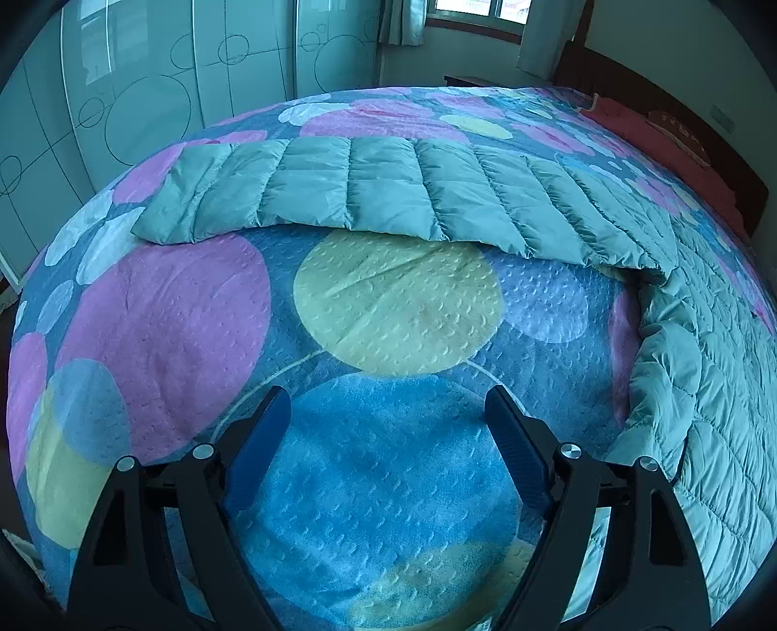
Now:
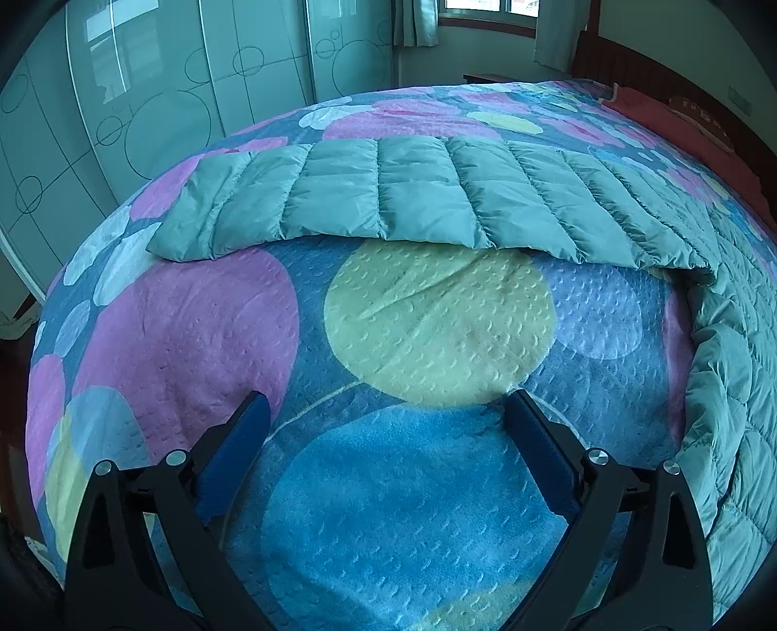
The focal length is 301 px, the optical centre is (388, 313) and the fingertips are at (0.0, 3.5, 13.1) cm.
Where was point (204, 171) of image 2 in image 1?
[187, 160]
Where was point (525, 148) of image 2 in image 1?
[489, 153]
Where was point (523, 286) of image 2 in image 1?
[474, 276]
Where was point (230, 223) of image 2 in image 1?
[211, 210]
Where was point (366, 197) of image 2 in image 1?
[336, 192]
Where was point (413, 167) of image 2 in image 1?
[381, 166]
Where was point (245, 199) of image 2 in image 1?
[225, 188]
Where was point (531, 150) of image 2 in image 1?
[494, 154]
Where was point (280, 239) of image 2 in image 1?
[256, 226]
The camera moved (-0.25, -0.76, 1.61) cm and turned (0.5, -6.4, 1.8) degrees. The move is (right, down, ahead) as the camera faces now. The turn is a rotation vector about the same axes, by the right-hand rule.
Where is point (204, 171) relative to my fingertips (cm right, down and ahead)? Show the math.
Same point in image 1: (187, 160)
Lens distortion: too large to triangulate
Depth by eye ≈ 18.7 cm
Right of the camera ≈ -14.7 cm
Down from the camera ≈ -11.4 cm
Offset = (right, down, depth) - fingertips = (-14.7, -11.4, 18.7) - (0.0, 3.5, 13.1) = (-14.7, -14.9, 5.6) cm
Between the fingers? no
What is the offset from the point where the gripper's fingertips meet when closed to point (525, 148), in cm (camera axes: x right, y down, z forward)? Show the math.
Same point in image 1: (489, 153)
Lens distortion: too large to triangulate
Depth by eye ≈ 20.7 cm
Right of the camera ≈ 11.5 cm
Down from the camera ≈ -14.0 cm
Offset = (right, down, depth) - fingertips = (11.5, -14.0, 20.7) - (0.0, 3.5, 13.1) = (11.5, -17.5, 7.6) cm
Between the fingers? no
